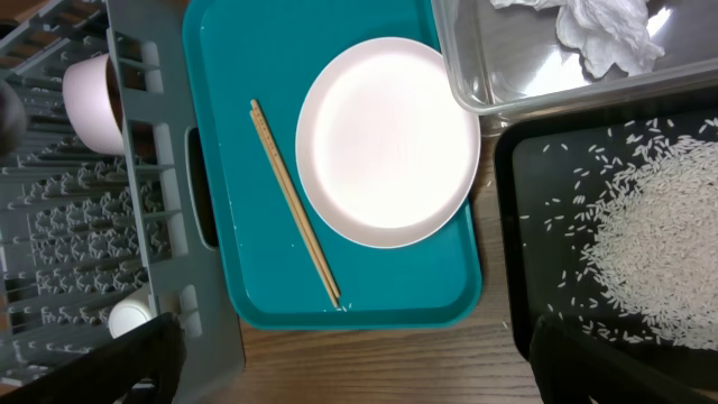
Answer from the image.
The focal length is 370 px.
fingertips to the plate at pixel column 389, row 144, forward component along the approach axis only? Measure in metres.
0.267m
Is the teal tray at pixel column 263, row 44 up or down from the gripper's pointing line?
up
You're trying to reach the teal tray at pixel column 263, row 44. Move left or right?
left
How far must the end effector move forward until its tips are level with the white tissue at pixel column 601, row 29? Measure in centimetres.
18.4cm
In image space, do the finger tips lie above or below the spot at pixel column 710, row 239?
below
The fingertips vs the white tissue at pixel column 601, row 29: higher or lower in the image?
lower
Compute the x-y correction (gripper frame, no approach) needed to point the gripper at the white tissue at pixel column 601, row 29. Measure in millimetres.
right 156mm, up 75mm
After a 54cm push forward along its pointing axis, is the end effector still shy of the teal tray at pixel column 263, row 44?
no
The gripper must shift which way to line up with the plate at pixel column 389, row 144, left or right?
right
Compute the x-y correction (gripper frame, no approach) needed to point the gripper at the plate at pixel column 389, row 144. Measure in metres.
right 0.030m, down 0.024m
